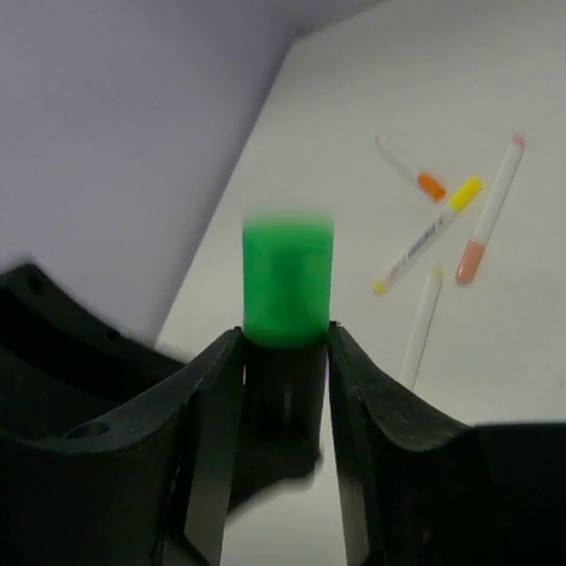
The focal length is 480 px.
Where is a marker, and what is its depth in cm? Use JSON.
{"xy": [468, 190], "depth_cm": 37.7}
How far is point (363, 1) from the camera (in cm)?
64.0
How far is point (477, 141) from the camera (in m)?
0.393
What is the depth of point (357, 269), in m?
0.432
